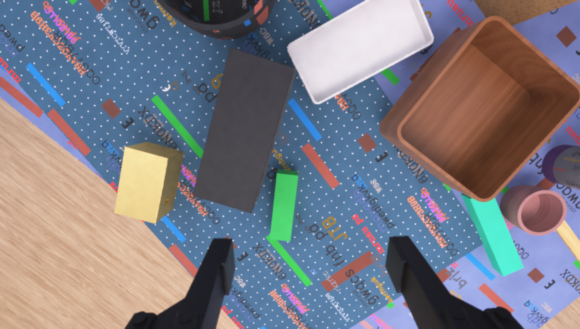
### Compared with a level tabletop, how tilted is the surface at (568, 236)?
1°.

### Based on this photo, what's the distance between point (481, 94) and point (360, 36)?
5.8 inches.

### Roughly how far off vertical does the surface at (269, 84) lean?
90°.

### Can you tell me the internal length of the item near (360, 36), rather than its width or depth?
5.2 inches.

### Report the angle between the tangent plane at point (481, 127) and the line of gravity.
90°.

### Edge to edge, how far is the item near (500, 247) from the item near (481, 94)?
0.5 inches.

